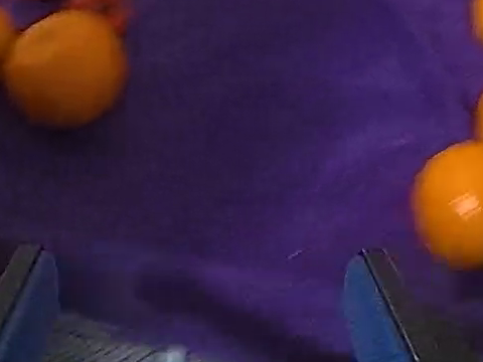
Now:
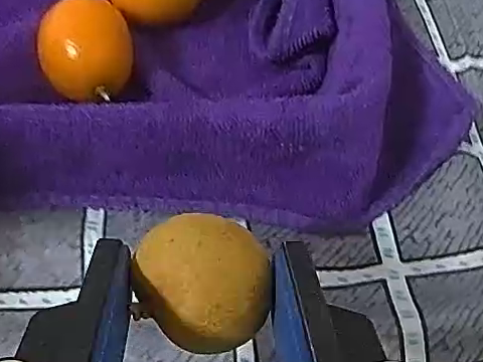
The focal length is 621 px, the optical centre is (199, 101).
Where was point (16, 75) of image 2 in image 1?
[364, 210]
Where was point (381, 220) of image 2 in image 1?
out of view
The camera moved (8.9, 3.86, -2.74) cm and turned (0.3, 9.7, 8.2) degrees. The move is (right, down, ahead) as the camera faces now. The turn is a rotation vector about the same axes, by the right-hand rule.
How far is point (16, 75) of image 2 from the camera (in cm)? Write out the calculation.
In image 1: (364, 210)
Lens distortion: too large to triangulate
Estimated depth ≈ 21.6 cm
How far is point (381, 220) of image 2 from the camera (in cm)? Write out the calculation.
In image 1: out of view, so can't triangulate
Estimated depth ≈ 17.1 cm
